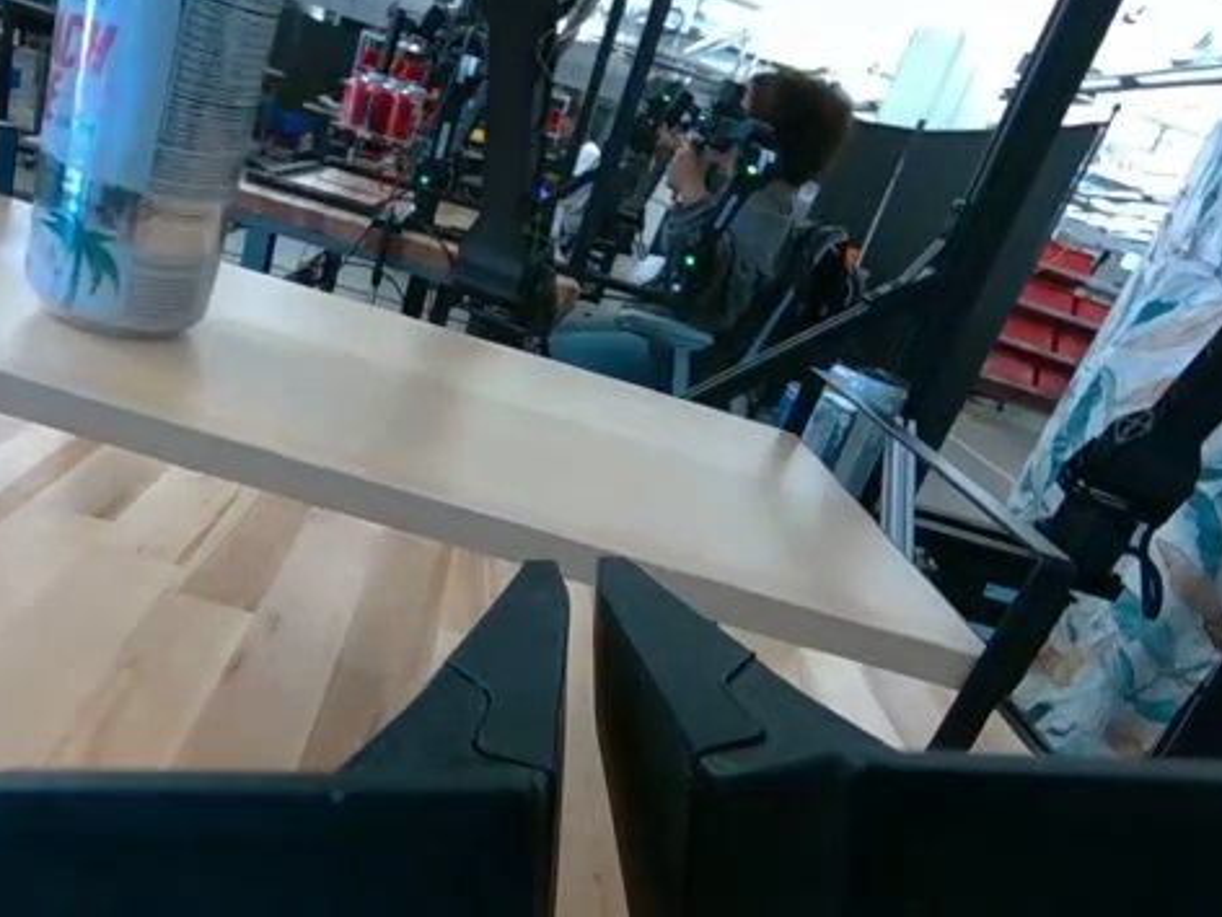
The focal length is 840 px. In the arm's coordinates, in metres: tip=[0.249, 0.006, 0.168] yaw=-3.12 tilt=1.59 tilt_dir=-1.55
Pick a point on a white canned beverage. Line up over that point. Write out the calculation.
White canned beverage: at (159, 45)
Where the gripper would land: below the image
Offset right in the image ≈ -0.123 m
Offset up in the image ≈ 0.158 m
Image right, in the arm's axes = (cos(yaw), sin(yaw)) = (cos(-3.12), sin(-3.12)) = (-1.000, -0.022)
Image up, in the arm's axes = (-sin(yaw), cos(yaw)) = (0.022, -1.000)
Move = offset right · image right + offset up · image up = -0.123 · (-1.000, -0.022) + 0.158 · (0.022, -1.000) = (0.126, -0.155) m
New position = tip + move = (0.249, 0.006) + (0.126, -0.155) = (0.375, -0.149) m
Length of the move = √(0.126² + (-0.155)²) = 0.200 m
Already lined up (within 0.02 m)? 0.200 ≥ 0.02, so no
